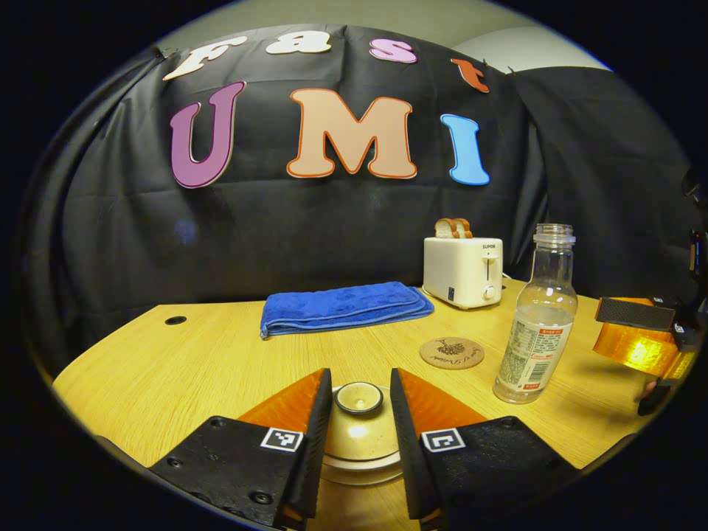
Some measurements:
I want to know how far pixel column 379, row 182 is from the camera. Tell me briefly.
Relative to the camera, pixel column 379, row 182 sits at a depth of 558 millimetres.

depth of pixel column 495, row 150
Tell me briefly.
The z-distance from the camera to pixel column 495, row 150 is 601 millimetres.

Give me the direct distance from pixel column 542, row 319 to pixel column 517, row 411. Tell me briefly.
The estimated distance from pixel column 517, row 411 to pixel column 542, row 319 is 104 millimetres.

